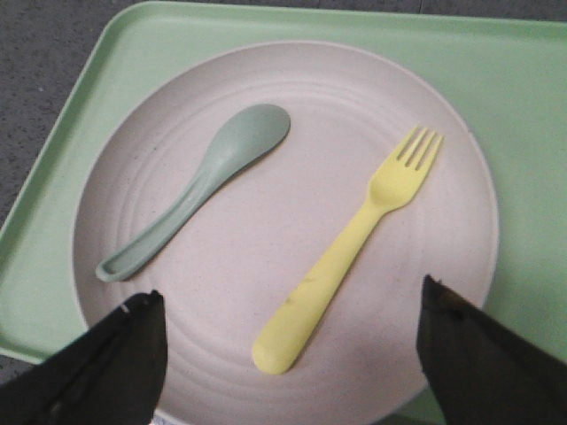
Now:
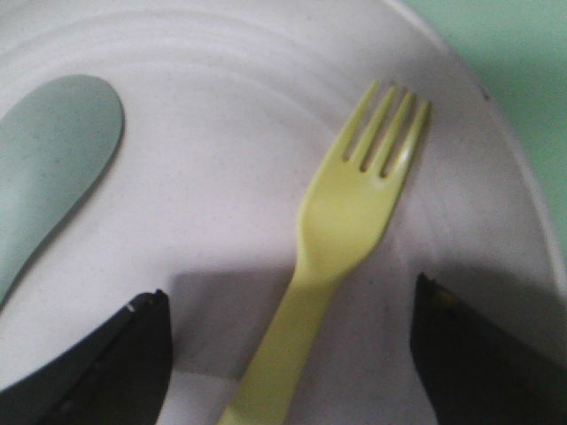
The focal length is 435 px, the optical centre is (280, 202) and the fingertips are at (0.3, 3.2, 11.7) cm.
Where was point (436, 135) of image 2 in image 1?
[445, 153]
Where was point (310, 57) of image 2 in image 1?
[388, 113]
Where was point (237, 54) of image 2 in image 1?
[352, 107]
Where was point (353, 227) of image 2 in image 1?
[397, 189]
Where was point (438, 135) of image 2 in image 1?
[446, 153]
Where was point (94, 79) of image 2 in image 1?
[279, 108]
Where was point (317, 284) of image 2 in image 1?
[374, 212]
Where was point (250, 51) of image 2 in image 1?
[358, 106]
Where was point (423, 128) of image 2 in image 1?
[439, 149]
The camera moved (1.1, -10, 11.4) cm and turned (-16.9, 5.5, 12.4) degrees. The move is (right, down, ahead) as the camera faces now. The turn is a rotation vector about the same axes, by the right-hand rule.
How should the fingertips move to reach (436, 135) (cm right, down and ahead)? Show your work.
In image 1: (445, 153)
Lens distortion: small
With the camera's turn undone = (445, 153) rotated by (16.9, -5.5, -12.4) degrees = (382, -14)
Parallax in y = -14 - 135 = -149 px
Pixels from centre = -14 - 202 = -216 px
Depth = (focal length · move down - pixels from centre · move ahead) / parallax = (435 · (-10) - (-216) · 11.4) / (-149) = (-4350 - (-2462.4)) / (-149) = -1887.6 / (-149) = 12.7 cm
Right of the camera = (x - centre x) · depth / focal length = (436 - 280) · 12.7 / 435 = 4.6 cm
Down from the camera = (y - centre y) · depth / focal length = (135 - 202) · 12.7 / 435 = -2.0 cm
Offset = (right, down, depth) - fingertips = (4.6, -2.0, 12.7) - (0.3, 3.2, 11.7) = (4.3, -5.2, 1.0) cm
Between the fingers? no
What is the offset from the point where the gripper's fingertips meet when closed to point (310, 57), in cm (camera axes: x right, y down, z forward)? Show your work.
In image 1: (388, 113)
Lens distortion: small
With the camera's turn undone = (388, 113) rotated by (16.9, -5.5, -12.4) degrees = (316, -50)
Parallax in y = -50 - 57 = -107 px
Pixels from centre = -50 - 202 = -252 px
Depth = (focal length · move down - pixels from centre · move ahead) / parallax = (435 · (-10) - (-252) · 11.4) / (-107) = (-4350 - (-2872.8)) / (-107) = -1477.2 / (-107) = 13.8 cm
Right of the camera = (x - centre x) · depth / focal length = (310 - 280) · 13.8 / 435 = 1.0 cm
Down from the camera = (y - centre y) · depth / focal length = (57 - 202) · 13.8 / 435 = -4.6 cm
Offset = (right, down, depth) - fingertips = (1.0, -4.6, 13.8) - (0.3, 3.2, 11.7) = (0.7, -7.8, 2.1) cm
Between the fingers? no
